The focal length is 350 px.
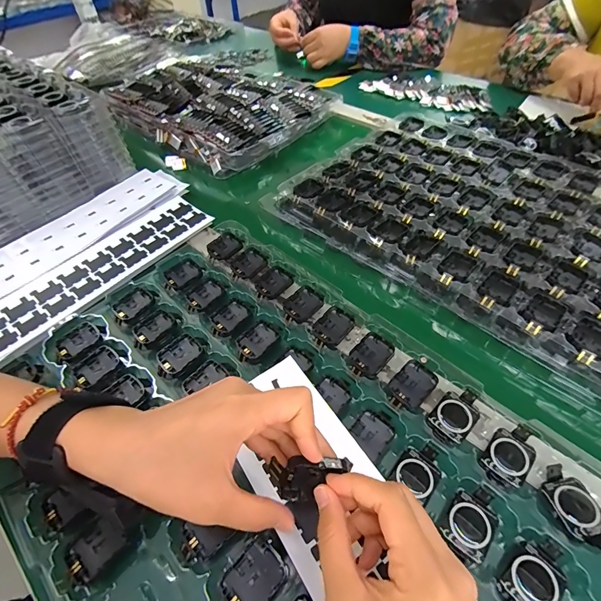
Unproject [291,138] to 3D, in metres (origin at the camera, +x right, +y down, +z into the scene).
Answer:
(-0.017, -0.297, 0.638)

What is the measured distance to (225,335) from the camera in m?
0.360

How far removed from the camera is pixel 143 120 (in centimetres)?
69.4

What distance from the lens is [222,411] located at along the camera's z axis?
0.190 m

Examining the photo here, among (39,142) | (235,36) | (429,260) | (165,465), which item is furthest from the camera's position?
(235,36)

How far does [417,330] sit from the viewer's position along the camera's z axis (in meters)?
0.442

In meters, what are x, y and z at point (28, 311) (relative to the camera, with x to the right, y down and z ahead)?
(-0.311, 0.013, 0.399)

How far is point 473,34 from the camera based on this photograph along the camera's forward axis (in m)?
1.981

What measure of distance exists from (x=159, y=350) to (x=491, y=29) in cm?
258.3

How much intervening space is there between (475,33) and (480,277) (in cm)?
233.6

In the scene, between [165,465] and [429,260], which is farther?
[429,260]

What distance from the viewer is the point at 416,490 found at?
271 mm

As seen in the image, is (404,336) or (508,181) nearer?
(404,336)

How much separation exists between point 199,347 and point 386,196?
1.054 feet

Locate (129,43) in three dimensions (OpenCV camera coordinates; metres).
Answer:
(-0.479, -0.721, 0.977)

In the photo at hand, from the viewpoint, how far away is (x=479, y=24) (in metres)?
1.907

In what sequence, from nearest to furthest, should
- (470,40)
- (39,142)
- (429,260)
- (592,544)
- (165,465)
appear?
(165,465) < (592,544) < (429,260) < (39,142) < (470,40)

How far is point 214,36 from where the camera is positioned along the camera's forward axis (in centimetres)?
105.1

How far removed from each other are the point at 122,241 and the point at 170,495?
14.99 inches

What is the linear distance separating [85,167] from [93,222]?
3.29 inches

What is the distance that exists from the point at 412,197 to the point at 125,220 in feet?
1.323

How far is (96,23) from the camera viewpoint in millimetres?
1139
